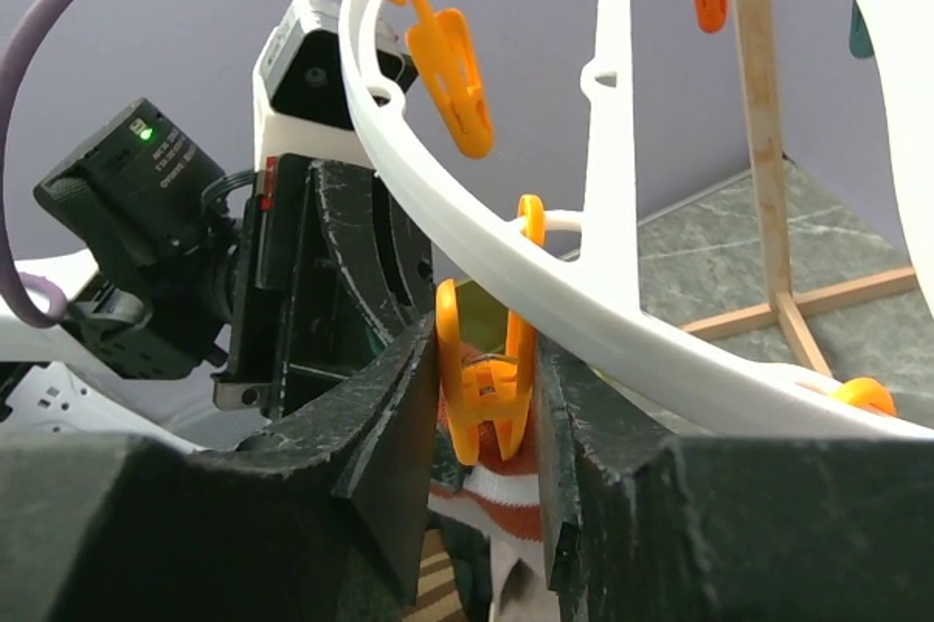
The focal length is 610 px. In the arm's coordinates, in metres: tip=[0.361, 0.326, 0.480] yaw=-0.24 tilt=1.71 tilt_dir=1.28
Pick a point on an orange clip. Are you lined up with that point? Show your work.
Orange clip: at (439, 42)
Where the gripper would land if lowered straight down: (486, 328)
Offset right in the picture ~ -0.006 m
Offset up in the picture ~ 0.096 m
Picture right, in the arm's axes = (cos(yaw), sin(yaw)) = (cos(-0.24), sin(-0.24)) = (0.971, -0.238)
Picture up, in the arm's axes = (-sin(yaw), cos(yaw)) = (0.238, 0.971)
Move = offset right * picture right + offset up * picture up = -0.006 * (0.971, -0.238) + 0.096 * (0.238, 0.971) = (0.017, 0.095) m
New position = tip + move = (0.361, 0.326) + (0.017, 0.095) = (0.378, 0.421) m
Length of the move = sqrt(0.017**2 + 0.095**2) = 0.097 m
Lined up (within 0.02 m)? 0.097 >= 0.02, so no
